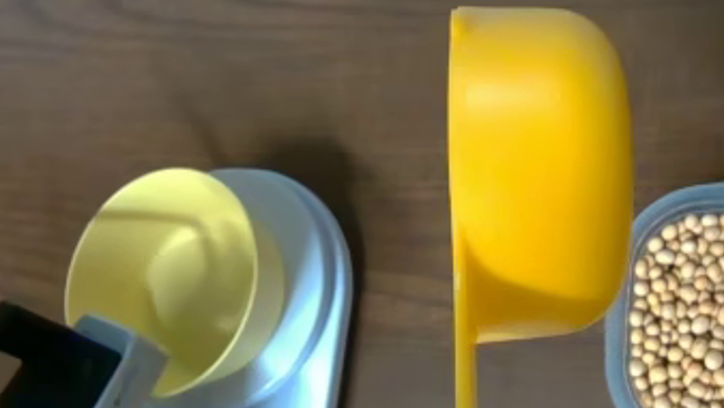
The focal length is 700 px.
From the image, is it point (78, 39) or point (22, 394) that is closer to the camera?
point (22, 394)

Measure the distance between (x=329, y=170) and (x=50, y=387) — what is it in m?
0.202

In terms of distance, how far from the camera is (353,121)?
450 millimetres

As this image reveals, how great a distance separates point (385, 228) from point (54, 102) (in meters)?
0.305

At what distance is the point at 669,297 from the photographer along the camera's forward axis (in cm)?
27.3

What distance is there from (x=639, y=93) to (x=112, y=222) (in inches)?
11.66

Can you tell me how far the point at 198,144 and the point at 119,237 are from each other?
11.4 cm

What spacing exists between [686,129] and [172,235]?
11.43 inches

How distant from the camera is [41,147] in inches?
22.24

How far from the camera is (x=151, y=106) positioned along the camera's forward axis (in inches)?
20.83

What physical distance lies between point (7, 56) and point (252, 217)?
0.363m

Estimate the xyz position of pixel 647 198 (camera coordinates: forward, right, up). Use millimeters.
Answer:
(355, 152, 3)

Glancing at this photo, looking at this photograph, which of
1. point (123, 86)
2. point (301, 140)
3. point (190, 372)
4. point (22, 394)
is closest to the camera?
point (22, 394)

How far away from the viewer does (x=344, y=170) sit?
17.36 inches

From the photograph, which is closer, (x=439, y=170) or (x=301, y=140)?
(x=439, y=170)

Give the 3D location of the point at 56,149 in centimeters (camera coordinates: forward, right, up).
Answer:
(55.7, -22.3, 3.9)

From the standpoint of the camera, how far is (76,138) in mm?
552

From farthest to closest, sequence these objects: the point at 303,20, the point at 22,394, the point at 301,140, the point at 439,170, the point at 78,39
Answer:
the point at 78,39
the point at 303,20
the point at 301,140
the point at 439,170
the point at 22,394

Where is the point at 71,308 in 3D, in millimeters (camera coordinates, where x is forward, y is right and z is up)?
(387, -150, -56)

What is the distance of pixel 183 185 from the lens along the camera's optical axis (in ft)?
1.266

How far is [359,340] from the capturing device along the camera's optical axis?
1.317 ft

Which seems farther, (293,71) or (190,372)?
(293,71)

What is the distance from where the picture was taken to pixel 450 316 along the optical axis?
382 millimetres
